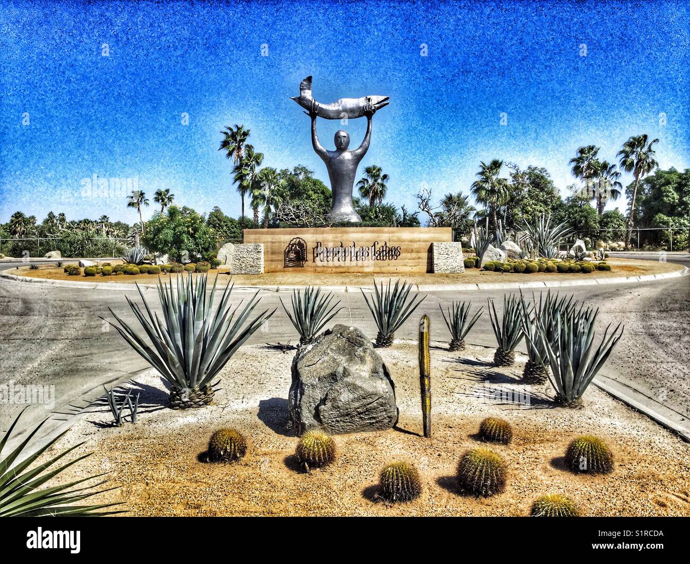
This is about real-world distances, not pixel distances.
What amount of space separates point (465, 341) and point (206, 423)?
5.31m

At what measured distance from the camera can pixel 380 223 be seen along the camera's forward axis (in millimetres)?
22594

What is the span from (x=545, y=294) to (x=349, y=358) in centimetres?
1211

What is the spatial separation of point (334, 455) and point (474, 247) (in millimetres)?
25689

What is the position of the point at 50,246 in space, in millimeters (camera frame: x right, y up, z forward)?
(-27004, 3281, 40562)

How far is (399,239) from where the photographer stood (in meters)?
21.4

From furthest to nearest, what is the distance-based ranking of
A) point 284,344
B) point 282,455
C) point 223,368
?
point 284,344 → point 223,368 → point 282,455

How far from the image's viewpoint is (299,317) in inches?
297

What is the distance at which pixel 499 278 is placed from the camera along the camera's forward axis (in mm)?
19078

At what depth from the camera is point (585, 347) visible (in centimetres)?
484

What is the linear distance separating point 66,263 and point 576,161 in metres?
49.7

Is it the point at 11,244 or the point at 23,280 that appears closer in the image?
the point at 23,280

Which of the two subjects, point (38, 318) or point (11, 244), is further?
point (11, 244)

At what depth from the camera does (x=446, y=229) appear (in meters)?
22.2

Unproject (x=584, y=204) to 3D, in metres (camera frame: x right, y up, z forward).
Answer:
(22.69, 7.36, 41.94)

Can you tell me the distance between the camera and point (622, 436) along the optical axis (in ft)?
13.6

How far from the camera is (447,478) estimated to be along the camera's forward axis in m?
3.31

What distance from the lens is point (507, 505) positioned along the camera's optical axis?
2.95 metres

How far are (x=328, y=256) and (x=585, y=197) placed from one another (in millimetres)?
33638

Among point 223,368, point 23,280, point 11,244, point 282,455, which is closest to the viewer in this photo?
point 282,455

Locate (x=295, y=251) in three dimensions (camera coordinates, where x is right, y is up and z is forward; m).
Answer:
(-2.37, 1.48, 21.42)

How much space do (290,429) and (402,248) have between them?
17.8 meters

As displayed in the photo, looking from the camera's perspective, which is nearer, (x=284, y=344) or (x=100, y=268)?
(x=284, y=344)
